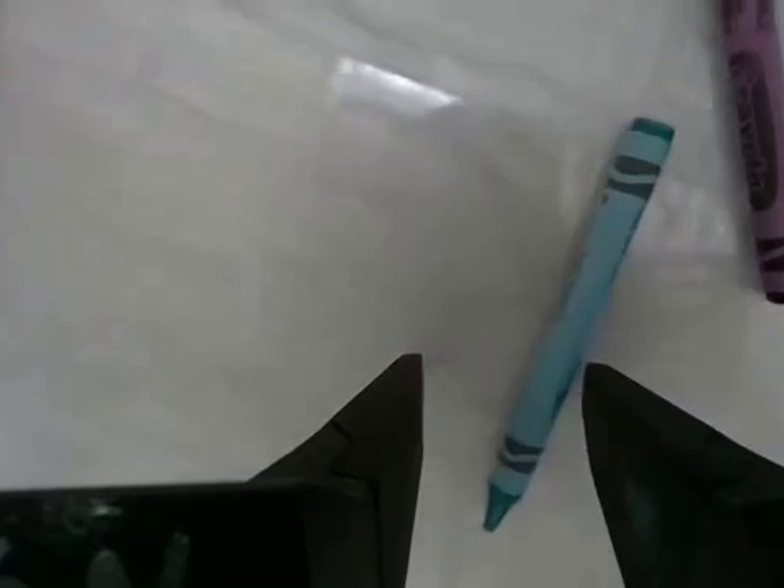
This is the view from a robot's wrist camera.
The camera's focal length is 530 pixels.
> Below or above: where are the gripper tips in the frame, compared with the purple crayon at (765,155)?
Below.
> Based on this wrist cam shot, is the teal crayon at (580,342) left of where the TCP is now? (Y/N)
N.
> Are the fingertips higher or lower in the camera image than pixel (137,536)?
Higher.
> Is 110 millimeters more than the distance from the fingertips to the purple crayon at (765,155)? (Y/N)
Y.
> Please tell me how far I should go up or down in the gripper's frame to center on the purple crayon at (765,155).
Up by 45 millimeters.
